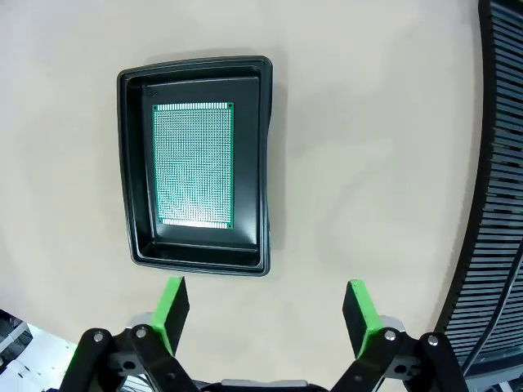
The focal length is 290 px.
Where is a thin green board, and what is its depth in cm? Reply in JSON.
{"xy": [193, 134], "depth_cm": 26.2}
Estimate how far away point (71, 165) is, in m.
0.290
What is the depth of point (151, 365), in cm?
7.5
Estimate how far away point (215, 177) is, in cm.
27.1
